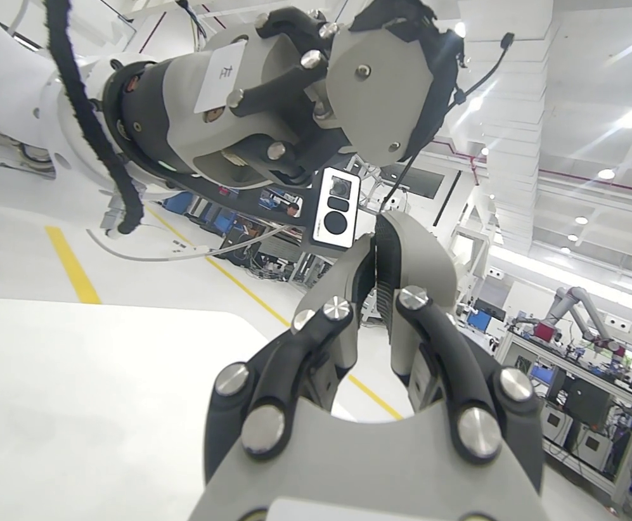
> depth of the surface at (331, 327)
Roughly is fine. Tell me briefly.
Along the camera's viewing axis, the surface at (331, 327) is 8 centimetres out.
> depth of the surface at (252, 60)
Roughly is fine. Tell me briefly.
Along the camera's viewing axis, the surface at (252, 60) is 12 centimetres out.
> depth of the tabletop near (70, 400)
Roughly is fine. Tell me briefly.
Along the camera's viewing axis, the tabletop near (70, 400) is 43 centimetres out.
